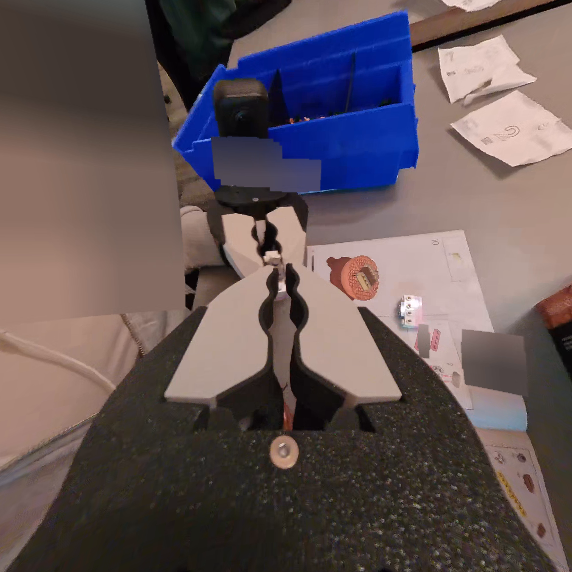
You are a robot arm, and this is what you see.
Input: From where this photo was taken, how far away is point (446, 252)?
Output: 263 mm
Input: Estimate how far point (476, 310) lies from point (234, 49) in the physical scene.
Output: 736 mm
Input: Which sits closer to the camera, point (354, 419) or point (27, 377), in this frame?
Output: point (354, 419)
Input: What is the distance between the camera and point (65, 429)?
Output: 164 mm
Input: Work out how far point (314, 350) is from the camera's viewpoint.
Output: 76 mm
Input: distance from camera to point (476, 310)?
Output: 231 mm
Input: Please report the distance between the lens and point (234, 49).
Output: 564 mm
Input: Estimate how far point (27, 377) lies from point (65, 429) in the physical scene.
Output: 44 mm
